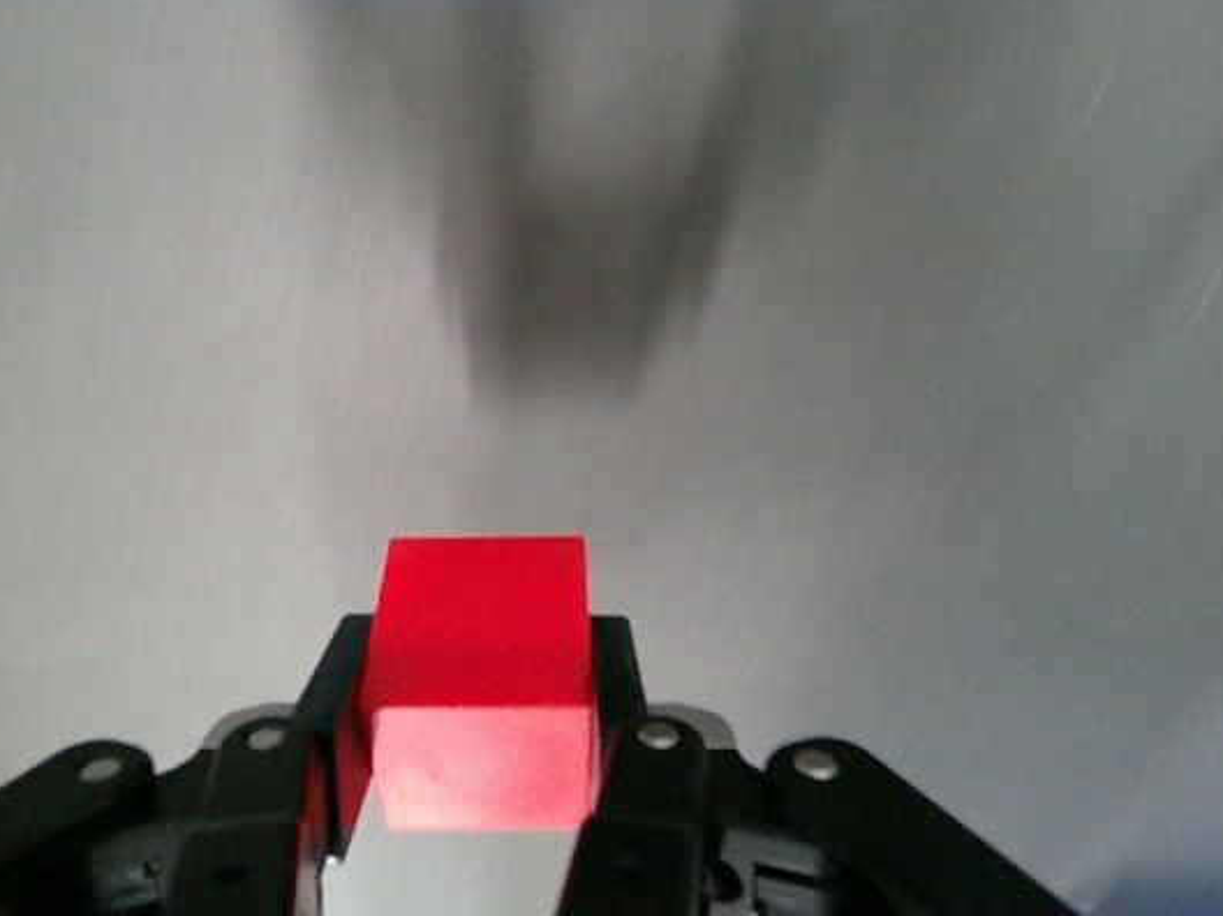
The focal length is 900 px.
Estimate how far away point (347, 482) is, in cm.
21.1
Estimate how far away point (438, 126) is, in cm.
16.4
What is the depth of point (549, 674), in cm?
13.0
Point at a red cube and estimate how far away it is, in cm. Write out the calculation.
Position in the image: (479, 674)
Edges: (478, 540), (478, 829)
Apparent size = 829 − 540 = 289 px
Physical size ≈ 4.5 cm
Depth = focal length × physical size / apparent size = 900 × 4.5 / 289 = 14.0 cm
